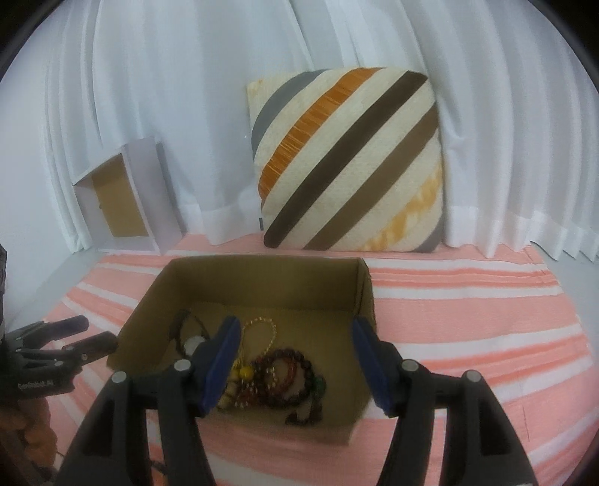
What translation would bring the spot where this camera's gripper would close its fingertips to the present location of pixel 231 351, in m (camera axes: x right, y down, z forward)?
(-0.030, 0.006, -0.036)

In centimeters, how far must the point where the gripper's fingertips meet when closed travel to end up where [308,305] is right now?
18.9

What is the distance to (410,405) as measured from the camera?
54 millimetres

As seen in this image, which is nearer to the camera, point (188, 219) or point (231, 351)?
point (231, 351)

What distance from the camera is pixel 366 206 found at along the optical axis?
0.382 meters

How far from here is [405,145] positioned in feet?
1.055

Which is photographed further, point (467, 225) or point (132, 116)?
point (132, 116)

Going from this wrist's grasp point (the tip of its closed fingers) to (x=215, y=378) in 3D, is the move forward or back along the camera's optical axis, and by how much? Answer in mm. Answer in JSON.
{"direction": "back", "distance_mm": 55}

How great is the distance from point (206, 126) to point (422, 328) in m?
0.551

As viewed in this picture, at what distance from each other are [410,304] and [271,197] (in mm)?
314

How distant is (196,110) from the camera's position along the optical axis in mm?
401

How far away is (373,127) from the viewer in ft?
1.041

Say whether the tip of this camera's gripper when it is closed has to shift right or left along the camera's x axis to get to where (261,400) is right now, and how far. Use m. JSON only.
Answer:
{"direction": "left", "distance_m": 0.040}

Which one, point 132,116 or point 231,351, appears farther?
point 132,116

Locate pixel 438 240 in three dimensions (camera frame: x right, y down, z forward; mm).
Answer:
(281, -32, 394)

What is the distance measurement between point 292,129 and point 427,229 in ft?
1.013

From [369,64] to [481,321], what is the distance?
49.0 centimetres

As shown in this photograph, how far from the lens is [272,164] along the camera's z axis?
40.5cm

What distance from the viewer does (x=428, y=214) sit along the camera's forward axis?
1.209ft

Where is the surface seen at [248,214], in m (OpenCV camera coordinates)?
(-0.117, -0.098, 0.531)

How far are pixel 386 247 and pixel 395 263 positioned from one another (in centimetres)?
3.8

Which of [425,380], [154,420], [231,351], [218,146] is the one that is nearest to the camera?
[425,380]

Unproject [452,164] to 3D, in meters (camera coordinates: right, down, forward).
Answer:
(0.292, -0.172, 0.334)

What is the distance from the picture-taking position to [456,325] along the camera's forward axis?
10.18 inches

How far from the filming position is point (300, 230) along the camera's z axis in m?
0.440

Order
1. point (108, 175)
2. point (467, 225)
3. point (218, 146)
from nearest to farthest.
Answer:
1. point (467, 225)
2. point (218, 146)
3. point (108, 175)

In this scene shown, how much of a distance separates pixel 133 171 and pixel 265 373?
1.729 feet
